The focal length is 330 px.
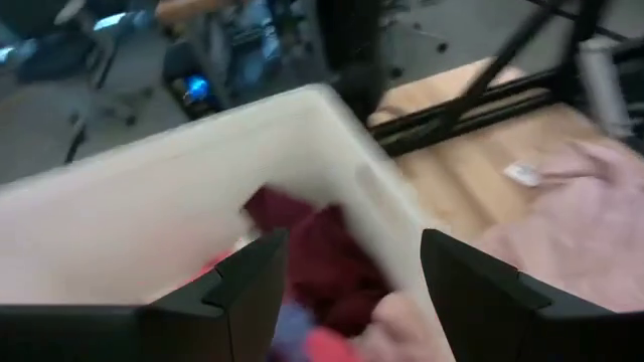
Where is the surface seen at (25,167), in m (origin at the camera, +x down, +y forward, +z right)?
(-0.120, 2.304, -2.141)

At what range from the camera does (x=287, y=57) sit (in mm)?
2451

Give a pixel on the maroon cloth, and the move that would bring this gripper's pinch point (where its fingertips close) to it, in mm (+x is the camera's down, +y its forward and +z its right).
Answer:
(322, 250), offset (47, 214, -13)

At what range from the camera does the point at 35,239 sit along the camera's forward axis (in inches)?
13.20

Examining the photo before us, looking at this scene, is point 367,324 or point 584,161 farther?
point 584,161

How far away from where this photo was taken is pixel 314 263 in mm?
321

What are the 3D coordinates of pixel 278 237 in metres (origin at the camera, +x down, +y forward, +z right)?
(0.015, 0.094, -0.013)

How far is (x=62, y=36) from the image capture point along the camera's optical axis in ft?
7.375

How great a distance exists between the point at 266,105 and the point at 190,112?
5.939 ft

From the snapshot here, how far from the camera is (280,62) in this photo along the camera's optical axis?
95.53 inches

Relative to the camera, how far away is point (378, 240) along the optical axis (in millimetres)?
313

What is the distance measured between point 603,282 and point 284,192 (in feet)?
1.246

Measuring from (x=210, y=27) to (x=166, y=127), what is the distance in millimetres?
764

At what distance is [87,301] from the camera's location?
387mm

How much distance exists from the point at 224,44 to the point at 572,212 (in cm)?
231.5

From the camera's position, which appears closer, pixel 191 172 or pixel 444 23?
pixel 191 172

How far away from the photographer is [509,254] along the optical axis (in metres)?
0.402

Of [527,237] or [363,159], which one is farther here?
[527,237]
